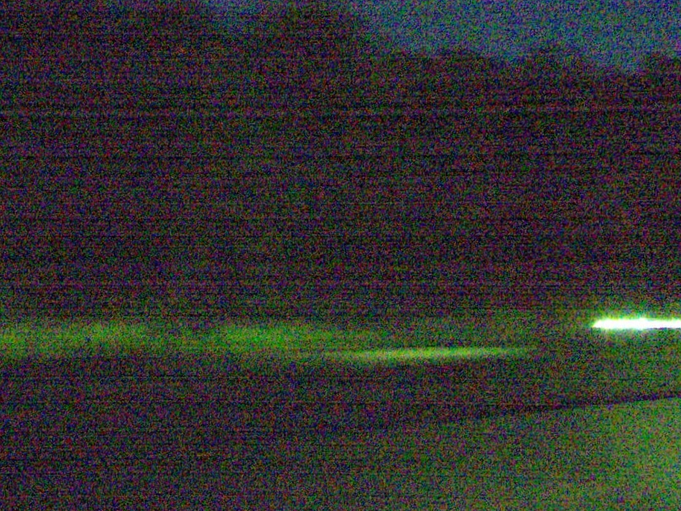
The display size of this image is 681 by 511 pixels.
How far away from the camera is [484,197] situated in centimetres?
3635

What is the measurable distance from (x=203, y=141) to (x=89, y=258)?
5.48 m

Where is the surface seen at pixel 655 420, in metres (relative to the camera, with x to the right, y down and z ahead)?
(1.87, 0.97, 5.38)

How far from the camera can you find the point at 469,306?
3806cm

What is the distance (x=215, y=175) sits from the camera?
25815mm

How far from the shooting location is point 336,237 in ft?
107

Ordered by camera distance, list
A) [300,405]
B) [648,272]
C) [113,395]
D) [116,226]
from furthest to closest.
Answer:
[648,272]
[116,226]
[300,405]
[113,395]

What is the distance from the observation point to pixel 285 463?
3.52m

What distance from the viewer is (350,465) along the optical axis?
3806 millimetres

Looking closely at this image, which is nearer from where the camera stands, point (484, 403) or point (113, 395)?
point (113, 395)

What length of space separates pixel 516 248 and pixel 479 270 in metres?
3.25

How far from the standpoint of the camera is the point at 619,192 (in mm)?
41501

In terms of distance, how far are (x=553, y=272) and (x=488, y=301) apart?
4.83 meters

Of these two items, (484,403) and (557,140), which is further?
(557,140)

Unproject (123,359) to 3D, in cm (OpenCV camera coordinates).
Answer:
(-112, 52, 407)

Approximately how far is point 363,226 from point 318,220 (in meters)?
2.51

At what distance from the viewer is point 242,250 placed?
97.2 ft

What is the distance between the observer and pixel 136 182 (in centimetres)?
2821

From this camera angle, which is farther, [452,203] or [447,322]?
[452,203]

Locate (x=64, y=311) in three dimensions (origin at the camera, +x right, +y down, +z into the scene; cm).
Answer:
(-908, 177, 2567)

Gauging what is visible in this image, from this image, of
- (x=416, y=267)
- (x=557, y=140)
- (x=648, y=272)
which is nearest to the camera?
(x=416, y=267)

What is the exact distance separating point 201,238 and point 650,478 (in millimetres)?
22687

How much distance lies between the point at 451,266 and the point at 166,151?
13.0m
